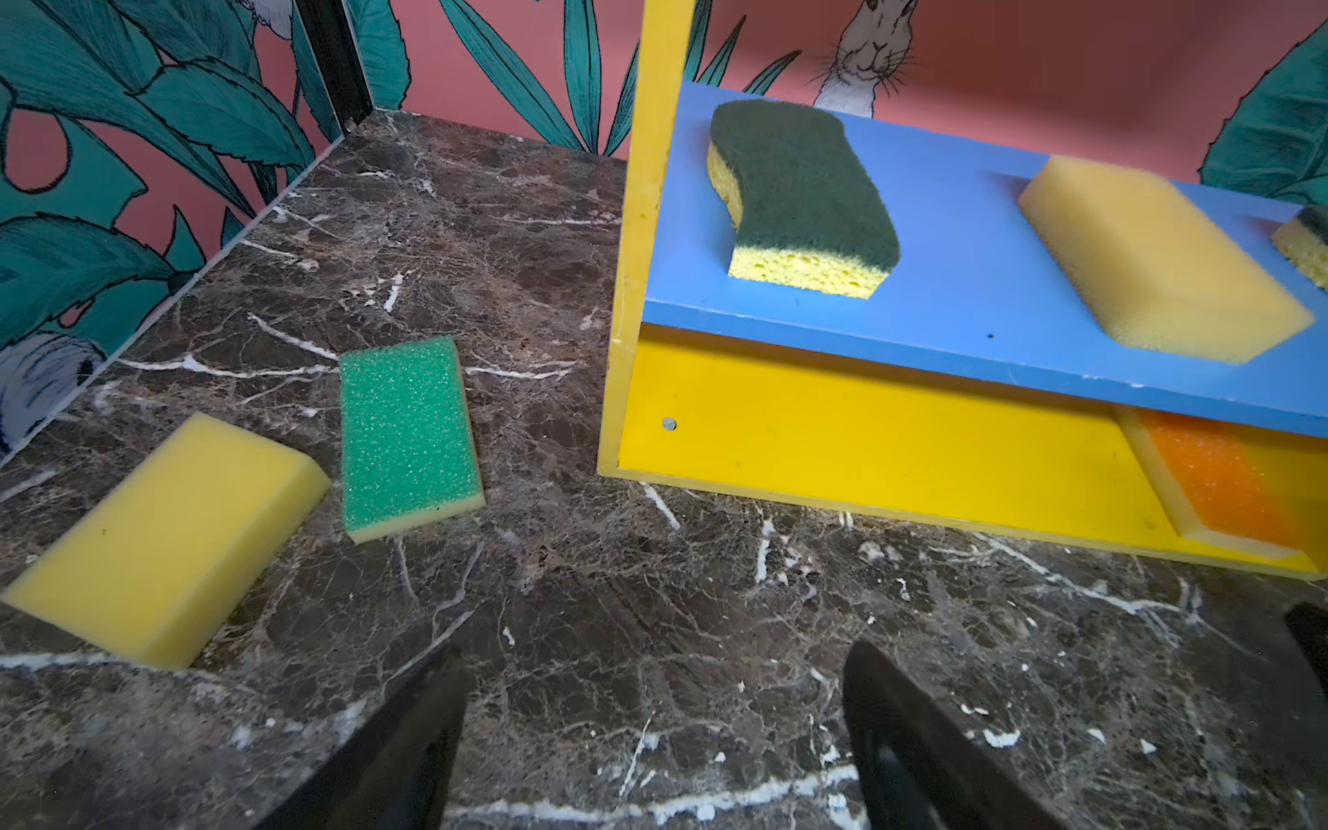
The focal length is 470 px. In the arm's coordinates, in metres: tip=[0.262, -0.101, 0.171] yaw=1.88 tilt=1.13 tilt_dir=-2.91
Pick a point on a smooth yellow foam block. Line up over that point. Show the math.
Smooth yellow foam block: pixel (145, 577)
Spot straight below the gripper: (588, 737)
Error right in the image ≈ -0.202 m
Error up in the image ≈ 0.052 m
Image right, in the arm's axes = (cos(yaw), sin(yaw)) = (cos(1.88), sin(1.88)) = (-0.304, 0.953)
Image up, in the arm's axes = (-sin(yaw), cos(yaw)) = (-0.953, -0.304)
Move = error right * image right + error up * image up = -0.202 * (-0.304, 0.953) + 0.052 * (-0.953, -0.304) = (0.012, -0.208) m
New position = tip + move = (0.262, -0.101) + (0.012, -0.208) = (0.274, -0.309) m
Distance to move = sqrt(0.012^2 + (-0.208)^2) = 0.208 m
Lined up before the move (within 0.02 m)? 0.208 >= 0.02, so no
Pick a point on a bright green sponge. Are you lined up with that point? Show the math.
Bright green sponge: pixel (408, 445)
Spot straight below the gripper: (588, 737)
Error right in the image ≈ -0.115 m
Error up in the image ≈ 0.130 m
Image right, in the arm's axes = (cos(yaw), sin(yaw)) = (cos(1.88), sin(1.88)) = (-0.304, 0.953)
Image up, in the arm's axes = (-sin(yaw), cos(yaw)) = (-0.953, -0.304)
Move = error right * image right + error up * image up = -0.115 * (-0.304, 0.953) + 0.130 * (-0.953, -0.304) = (-0.089, -0.149) m
New position = tip + move = (0.262, -0.101) + (-0.089, -0.149) = (0.173, -0.250) m
Distance to move = sqrt((-0.089)^2 + (-0.149)^2) = 0.174 m
Lined up (within 0.02 m)? 0.174 >= 0.02, so no
